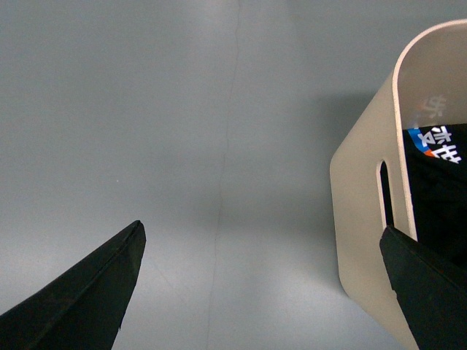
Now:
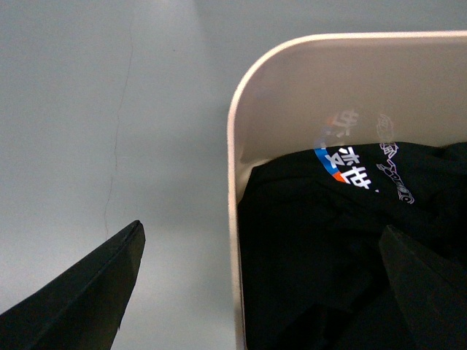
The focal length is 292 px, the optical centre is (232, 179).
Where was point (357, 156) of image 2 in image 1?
[450, 134]
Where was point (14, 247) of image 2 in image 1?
[156, 209]
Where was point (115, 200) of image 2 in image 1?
[232, 174]
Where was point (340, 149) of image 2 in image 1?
[433, 128]
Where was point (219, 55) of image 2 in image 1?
[313, 55]
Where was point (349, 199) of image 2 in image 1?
[441, 172]
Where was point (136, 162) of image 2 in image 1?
[247, 144]
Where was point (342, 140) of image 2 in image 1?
[435, 120]
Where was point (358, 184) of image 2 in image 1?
[450, 160]
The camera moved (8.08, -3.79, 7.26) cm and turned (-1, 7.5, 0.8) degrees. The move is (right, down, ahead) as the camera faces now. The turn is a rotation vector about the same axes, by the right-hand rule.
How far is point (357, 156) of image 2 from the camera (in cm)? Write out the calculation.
Same point in image 1: (450, 134)
Lens distortion: small
With the camera's turn undone = (450, 134) rotated by (1, -7.5, -0.8) degrees = (395, 130)
Disparity in x = 395 - 357 = 38 px
Pixels from centre = 395 - 232 = 163 px
Depth = (focal length * move right - pixels from centre * move ahead) / disparity = (292 * 8.08 - 163 * 7.26) / 38 = (2359.36 - 1183.38) / 38 = 1175.98 / 38 = 30.9 cm
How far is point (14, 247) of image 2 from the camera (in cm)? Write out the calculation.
Same point in image 1: (156, 209)
Lens distortion: small
With the camera's turn undone = (156, 209) rotated by (1, -7.5, -0.8) degrees = (114, 206)
Disparity in x = 114 - 14 = 100 px
Pixels from centre = 114 - 232 = -118 px
Depth = (focal length * move right - pixels from centre * move ahead) / disparity = (292 * 8.08 - (-118) * 7.26) / 100 = (2359.36 - (-856.68)) / 100 = 3216.04 / 100 = 32.2 cm
